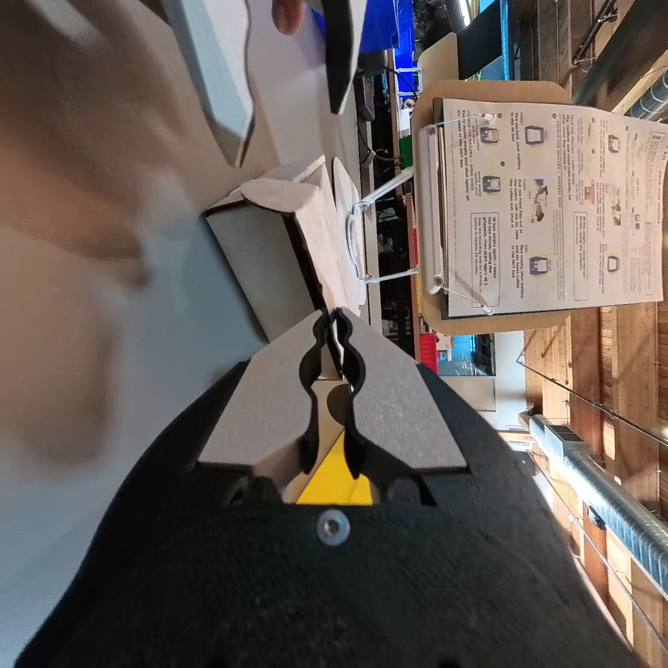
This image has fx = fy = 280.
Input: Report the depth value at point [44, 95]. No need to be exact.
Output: 10 cm
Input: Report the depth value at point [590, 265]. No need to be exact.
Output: 42 cm
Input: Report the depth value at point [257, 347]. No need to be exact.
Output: 22 cm
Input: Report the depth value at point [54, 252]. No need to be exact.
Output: 10 cm
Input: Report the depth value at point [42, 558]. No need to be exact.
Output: 9 cm
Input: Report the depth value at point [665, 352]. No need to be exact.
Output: 333 cm
